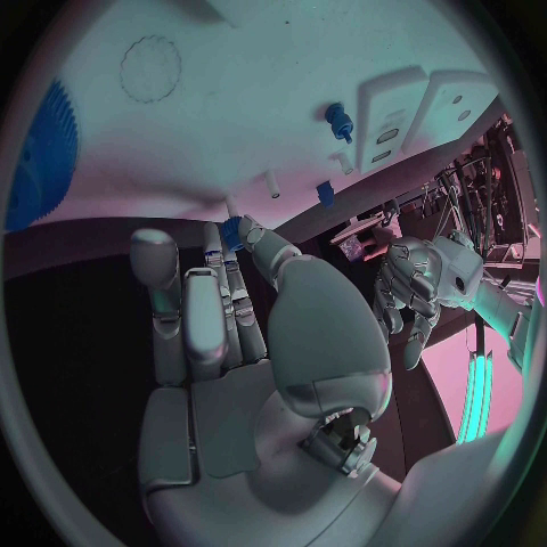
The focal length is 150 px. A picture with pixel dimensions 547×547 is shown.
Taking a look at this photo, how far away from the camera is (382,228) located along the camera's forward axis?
1326 millimetres

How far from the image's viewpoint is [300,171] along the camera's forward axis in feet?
0.446

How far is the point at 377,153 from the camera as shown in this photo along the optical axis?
0.120 metres

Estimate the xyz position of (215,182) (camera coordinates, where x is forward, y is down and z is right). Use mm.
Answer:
(106, -56, -41)

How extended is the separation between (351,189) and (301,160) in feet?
0.554

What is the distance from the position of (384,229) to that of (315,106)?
1724mm

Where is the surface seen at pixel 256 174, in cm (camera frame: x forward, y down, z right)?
(11.9, -6.6, -1.1)

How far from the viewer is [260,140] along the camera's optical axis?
85mm

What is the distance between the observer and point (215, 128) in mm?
64

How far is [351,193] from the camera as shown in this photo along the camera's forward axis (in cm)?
25.5

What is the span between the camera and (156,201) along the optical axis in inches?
3.56

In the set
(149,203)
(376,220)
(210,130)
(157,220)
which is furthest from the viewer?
(376,220)

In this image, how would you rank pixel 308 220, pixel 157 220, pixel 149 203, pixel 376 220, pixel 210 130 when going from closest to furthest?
pixel 210 130, pixel 149 203, pixel 157 220, pixel 308 220, pixel 376 220

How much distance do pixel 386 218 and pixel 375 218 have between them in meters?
0.131

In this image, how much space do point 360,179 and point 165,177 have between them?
25.3 centimetres

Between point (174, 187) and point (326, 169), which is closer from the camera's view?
point (174, 187)

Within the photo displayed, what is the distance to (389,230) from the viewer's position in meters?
1.276

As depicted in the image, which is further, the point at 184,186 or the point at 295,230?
the point at 295,230

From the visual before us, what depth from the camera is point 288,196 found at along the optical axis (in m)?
0.182

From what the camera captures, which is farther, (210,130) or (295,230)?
(295,230)

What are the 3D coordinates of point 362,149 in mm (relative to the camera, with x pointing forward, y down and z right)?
(113, -95, 89)

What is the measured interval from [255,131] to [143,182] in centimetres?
7.3

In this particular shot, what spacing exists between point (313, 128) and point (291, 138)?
0.69 inches
